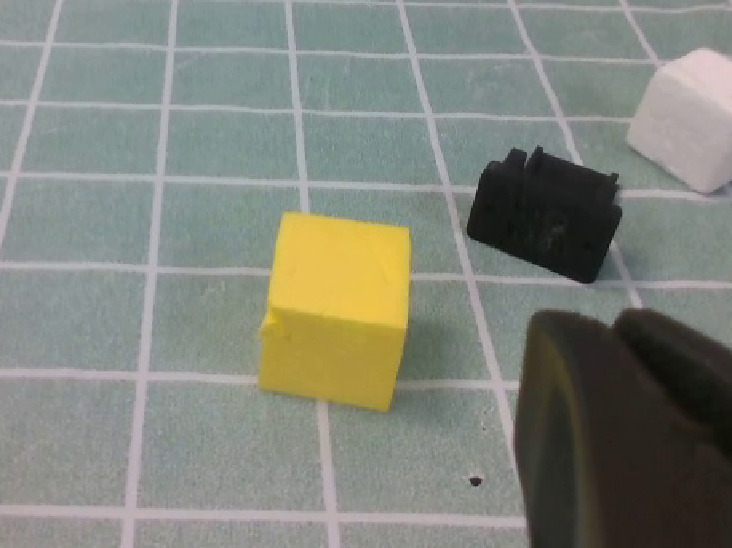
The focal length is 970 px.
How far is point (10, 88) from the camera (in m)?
0.36
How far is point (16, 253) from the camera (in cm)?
29.6
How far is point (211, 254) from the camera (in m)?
0.30
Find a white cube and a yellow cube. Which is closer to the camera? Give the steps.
White cube: pixel (692, 117), depth ≈ 31.8 cm
Yellow cube: pixel (334, 309), depth ≈ 23.8 cm
Depths: 23.8 < 31.8
Closer to the camera: yellow cube
